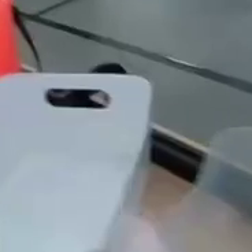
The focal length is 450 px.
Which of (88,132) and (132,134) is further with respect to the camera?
(88,132)

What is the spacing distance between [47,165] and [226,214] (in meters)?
0.164

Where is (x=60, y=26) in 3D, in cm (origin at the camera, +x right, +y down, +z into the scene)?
(-40.3, -60.4, 275.9)

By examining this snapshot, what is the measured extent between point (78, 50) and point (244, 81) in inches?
36.12

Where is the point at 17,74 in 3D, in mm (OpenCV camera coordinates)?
(-92, -43, 375)

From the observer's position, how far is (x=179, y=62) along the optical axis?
221.1cm

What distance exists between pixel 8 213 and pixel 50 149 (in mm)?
71

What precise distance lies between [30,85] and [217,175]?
0.567 ft

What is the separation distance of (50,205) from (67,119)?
0.075 metres

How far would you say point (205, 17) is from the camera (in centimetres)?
265.4

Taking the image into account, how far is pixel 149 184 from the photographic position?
0.366m

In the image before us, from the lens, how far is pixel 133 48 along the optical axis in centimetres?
239.4

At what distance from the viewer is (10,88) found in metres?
0.369

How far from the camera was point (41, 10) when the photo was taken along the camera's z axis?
2964 mm

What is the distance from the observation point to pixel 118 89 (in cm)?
35.6

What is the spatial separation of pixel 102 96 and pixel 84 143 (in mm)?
47

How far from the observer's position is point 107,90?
0.361 metres

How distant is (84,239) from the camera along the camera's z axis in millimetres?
323

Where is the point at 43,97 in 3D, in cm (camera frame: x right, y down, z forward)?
(-7.1, -2.3, 37.7)
